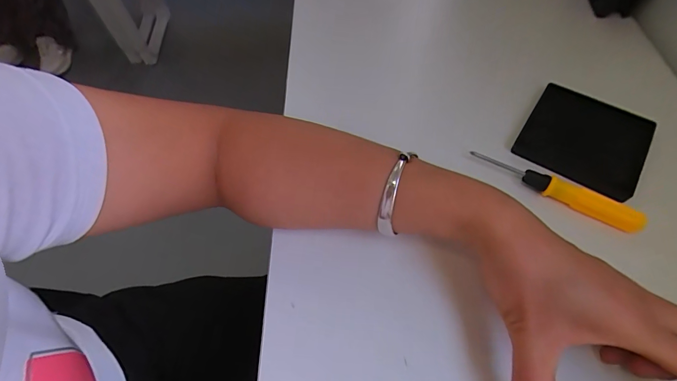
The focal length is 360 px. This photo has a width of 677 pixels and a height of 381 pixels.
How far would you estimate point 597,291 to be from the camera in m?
0.189

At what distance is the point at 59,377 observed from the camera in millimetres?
203

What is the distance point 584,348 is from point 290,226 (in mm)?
215

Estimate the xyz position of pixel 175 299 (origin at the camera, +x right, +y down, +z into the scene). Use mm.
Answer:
(-215, 144, 470)

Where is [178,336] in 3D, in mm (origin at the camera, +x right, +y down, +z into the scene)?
(-187, 171, 418)

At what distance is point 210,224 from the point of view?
481mm

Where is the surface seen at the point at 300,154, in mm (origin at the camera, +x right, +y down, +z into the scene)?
(-25, -24, 240)

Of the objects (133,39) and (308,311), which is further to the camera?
(133,39)

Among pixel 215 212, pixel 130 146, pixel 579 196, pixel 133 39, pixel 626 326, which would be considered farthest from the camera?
pixel 133 39

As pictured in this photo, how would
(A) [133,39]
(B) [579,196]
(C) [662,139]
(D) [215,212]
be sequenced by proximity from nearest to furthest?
(B) [579,196] < (C) [662,139] < (D) [215,212] < (A) [133,39]

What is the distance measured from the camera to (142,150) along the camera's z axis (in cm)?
24.0

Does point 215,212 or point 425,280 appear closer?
point 425,280

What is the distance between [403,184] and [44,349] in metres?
0.229

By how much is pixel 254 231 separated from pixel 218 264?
0.261 ft

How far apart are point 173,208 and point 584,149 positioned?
13.59 inches

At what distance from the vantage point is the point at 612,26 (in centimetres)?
42.0

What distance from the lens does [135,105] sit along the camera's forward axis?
234mm

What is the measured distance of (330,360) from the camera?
24.0 cm

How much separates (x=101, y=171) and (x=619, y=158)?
0.389 m

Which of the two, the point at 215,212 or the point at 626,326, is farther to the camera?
the point at 215,212

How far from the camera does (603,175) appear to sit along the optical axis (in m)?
0.308

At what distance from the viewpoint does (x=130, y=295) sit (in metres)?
0.459
